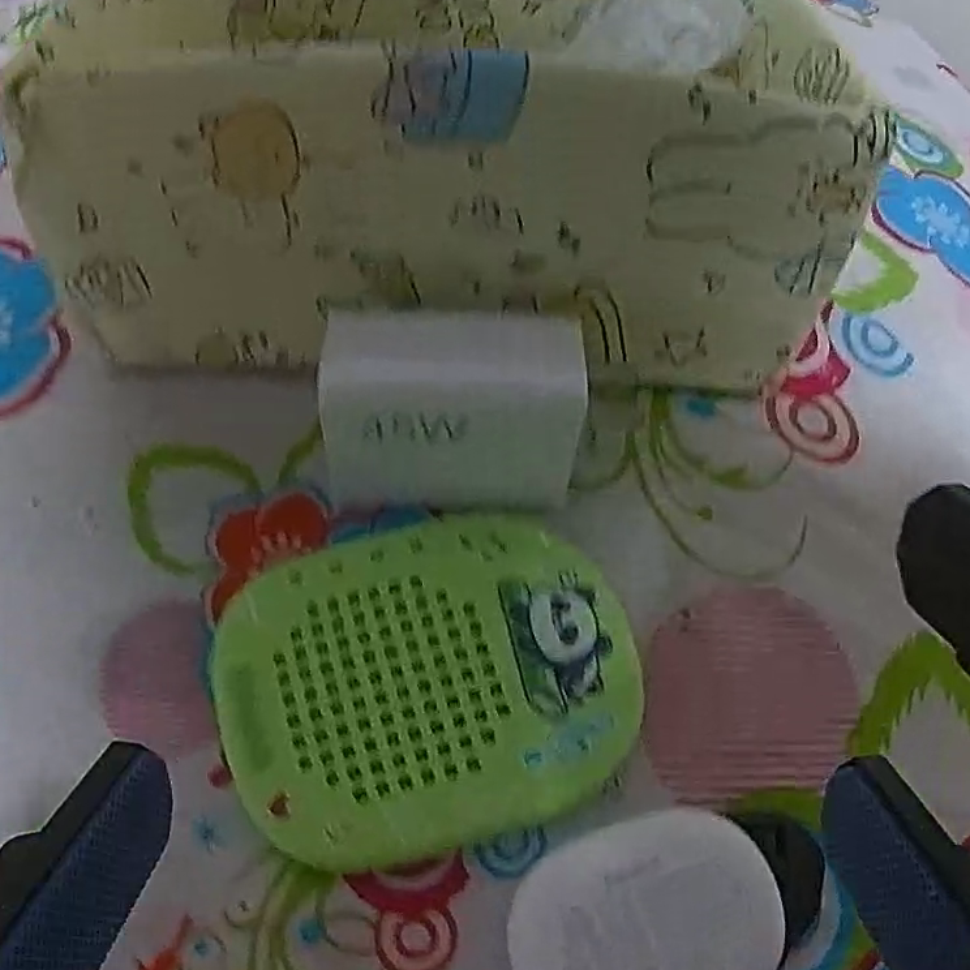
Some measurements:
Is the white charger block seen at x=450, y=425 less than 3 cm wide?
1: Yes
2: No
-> 2
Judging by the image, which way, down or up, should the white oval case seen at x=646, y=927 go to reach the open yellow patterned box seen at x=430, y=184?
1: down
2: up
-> 2
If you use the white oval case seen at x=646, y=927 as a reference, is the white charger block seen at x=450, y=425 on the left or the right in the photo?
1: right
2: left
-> 2
